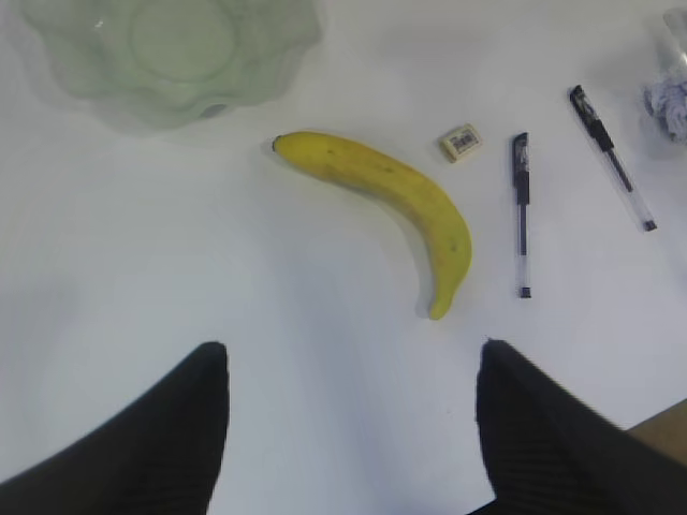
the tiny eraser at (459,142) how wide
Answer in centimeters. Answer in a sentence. The real-world width of the tiny eraser at (459,142) is close to 2.5cm.
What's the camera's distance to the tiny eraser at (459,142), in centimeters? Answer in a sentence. The z-distance from the camera to the tiny eraser at (459,142) is 46.0cm.
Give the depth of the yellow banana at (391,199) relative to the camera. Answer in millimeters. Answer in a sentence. The distance from the camera to the yellow banana at (391,199) is 425mm.
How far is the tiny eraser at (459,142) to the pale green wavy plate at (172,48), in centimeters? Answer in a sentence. The vector from the tiny eraser at (459,142) to the pale green wavy plate at (172,48) has a length of 26.0cm.
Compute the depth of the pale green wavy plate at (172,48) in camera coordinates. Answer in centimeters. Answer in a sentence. In this image, the depth of the pale green wavy plate at (172,48) is roughly 45.7cm.
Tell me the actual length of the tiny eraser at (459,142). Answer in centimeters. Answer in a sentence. Measured along its longest side, the tiny eraser at (459,142) is about 3.5cm.
